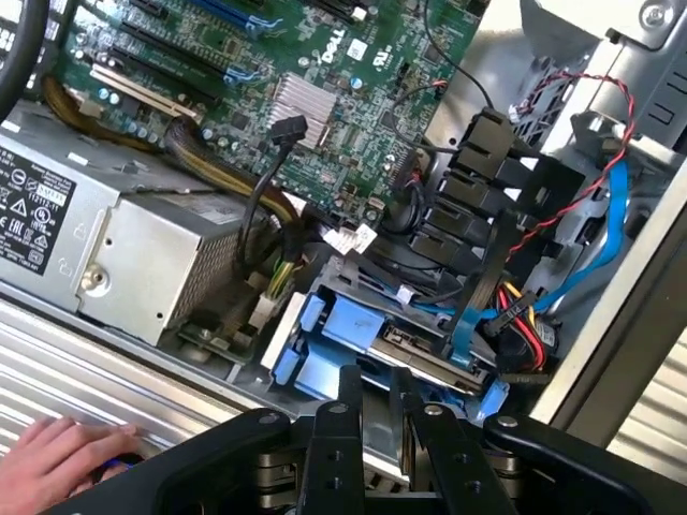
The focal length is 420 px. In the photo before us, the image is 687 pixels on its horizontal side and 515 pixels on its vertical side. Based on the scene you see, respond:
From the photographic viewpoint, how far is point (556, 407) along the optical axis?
20.6cm

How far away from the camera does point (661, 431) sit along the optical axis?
0.397m

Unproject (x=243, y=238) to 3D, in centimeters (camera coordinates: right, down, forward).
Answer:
(-6.3, -1.5, 26.8)

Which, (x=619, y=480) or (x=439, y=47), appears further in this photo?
(x=439, y=47)

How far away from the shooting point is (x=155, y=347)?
8.50 inches

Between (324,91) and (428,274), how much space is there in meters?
0.170

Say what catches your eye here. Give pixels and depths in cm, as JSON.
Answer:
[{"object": "green motherboard", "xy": [248, 64], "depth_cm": 32.9}, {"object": "silver power supply", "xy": [141, 237], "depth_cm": 20.3}, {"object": "finned heatsink", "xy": [298, 102], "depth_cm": 32.4}, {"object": "disk", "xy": [425, 357], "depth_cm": 22.5}]

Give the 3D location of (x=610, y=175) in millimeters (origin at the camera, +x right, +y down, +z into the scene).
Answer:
(133, -43, 209)

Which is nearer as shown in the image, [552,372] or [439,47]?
[552,372]

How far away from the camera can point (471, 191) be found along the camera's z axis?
266mm

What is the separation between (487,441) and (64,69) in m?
0.397

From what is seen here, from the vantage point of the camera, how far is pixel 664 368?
1.271 ft

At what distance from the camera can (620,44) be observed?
0.802 ft

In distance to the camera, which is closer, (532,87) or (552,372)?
(552,372)

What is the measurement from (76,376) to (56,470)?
87mm

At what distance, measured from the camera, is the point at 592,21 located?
0.241 meters

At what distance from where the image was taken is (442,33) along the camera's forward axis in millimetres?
322

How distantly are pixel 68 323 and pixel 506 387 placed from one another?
0.226 meters
